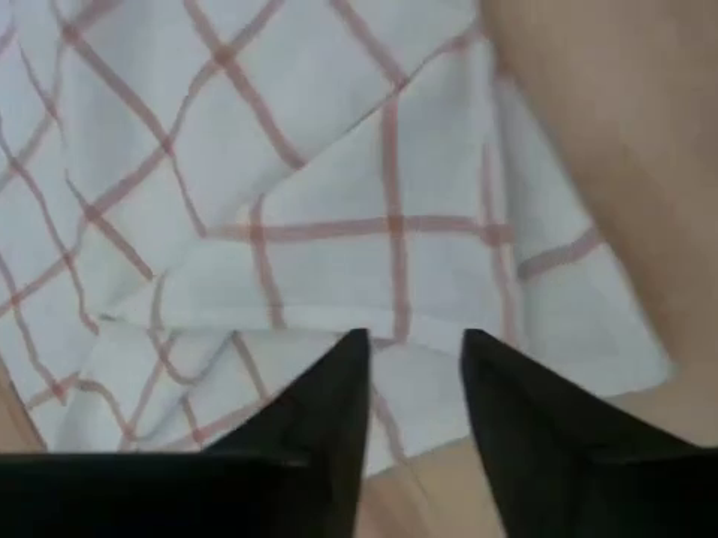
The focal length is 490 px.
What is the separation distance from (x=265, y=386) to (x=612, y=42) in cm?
20.2

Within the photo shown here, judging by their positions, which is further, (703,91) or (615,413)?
(703,91)

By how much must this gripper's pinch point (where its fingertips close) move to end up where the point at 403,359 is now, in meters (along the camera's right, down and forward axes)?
(0.004, 0.019, 0.093)

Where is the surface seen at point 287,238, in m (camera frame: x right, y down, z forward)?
(-0.031, -0.014, 0.218)

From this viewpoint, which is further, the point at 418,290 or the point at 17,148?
the point at 17,148

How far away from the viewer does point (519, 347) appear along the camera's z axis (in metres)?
0.172

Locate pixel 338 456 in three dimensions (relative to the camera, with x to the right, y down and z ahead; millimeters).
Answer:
(-3, 24, 62)

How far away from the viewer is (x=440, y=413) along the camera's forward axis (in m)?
0.197

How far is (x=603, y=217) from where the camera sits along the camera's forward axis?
0.161 metres

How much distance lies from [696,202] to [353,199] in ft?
0.394

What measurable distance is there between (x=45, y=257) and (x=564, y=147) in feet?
1.003

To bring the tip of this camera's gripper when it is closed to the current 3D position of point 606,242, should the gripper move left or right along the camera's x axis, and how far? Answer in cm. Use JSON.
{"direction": "right", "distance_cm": 6.8}

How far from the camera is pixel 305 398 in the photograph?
0.071 m

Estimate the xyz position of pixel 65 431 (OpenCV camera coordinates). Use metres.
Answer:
(-0.193, 0.107, 0.324)

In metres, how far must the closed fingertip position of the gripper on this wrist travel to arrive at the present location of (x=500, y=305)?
0.075

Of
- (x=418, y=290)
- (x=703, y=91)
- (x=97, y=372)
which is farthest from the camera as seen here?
(x=97, y=372)

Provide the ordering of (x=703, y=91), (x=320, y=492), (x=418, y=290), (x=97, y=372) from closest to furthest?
(x=320, y=492), (x=703, y=91), (x=418, y=290), (x=97, y=372)

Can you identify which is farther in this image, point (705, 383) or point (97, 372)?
point (97, 372)

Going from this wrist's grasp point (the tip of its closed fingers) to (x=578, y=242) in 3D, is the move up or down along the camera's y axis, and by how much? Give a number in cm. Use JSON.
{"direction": "up", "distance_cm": 2.8}

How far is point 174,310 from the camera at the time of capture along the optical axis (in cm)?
24.9

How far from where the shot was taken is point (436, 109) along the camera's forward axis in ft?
0.587

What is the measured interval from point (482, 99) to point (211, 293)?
0.153 meters

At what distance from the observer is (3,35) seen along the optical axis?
30.0cm

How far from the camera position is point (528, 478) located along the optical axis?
0.233 ft

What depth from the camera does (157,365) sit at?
10.74 inches

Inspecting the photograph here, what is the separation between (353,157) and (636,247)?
0.353 ft
